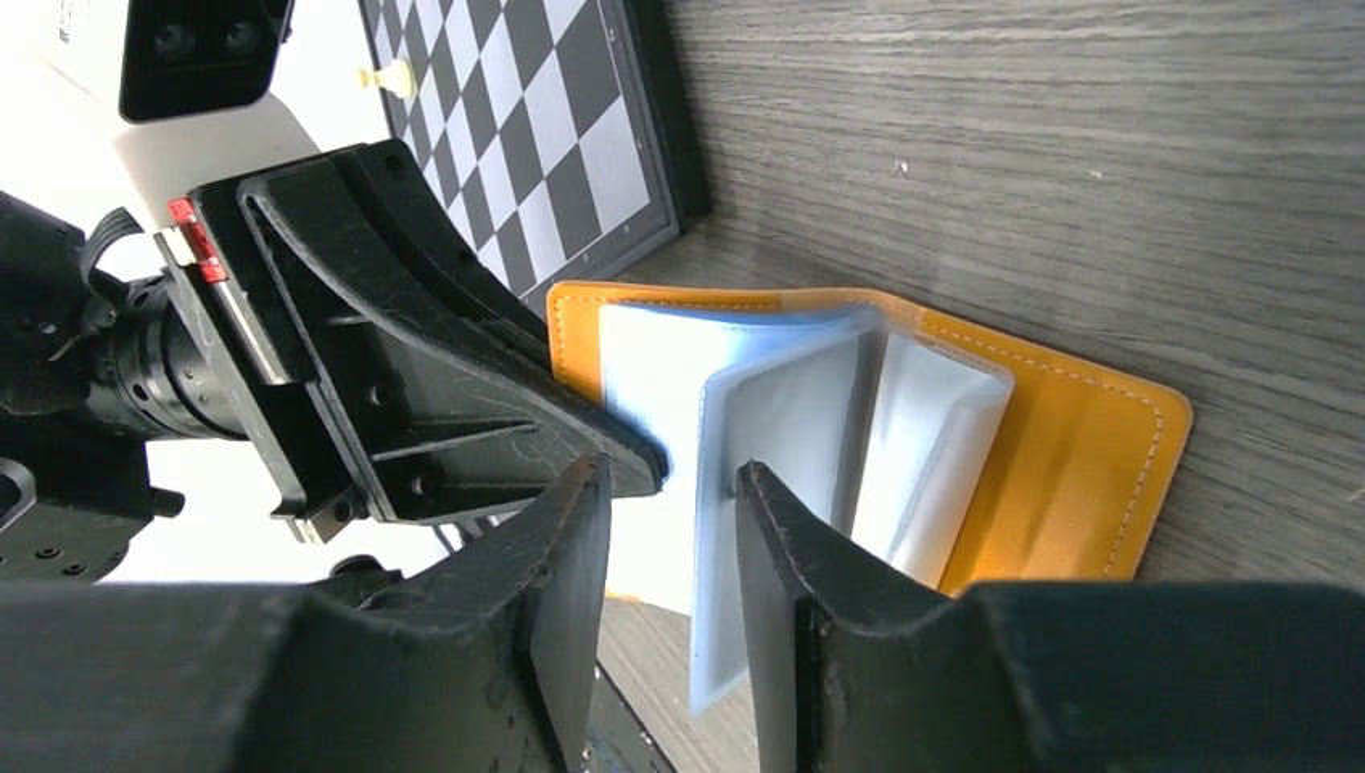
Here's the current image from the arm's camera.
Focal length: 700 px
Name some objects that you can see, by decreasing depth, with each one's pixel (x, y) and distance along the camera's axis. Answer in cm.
- yellow chess pawn: [398, 78], 40.8 cm
- black and white chessboard: [533, 123], 28.0 cm

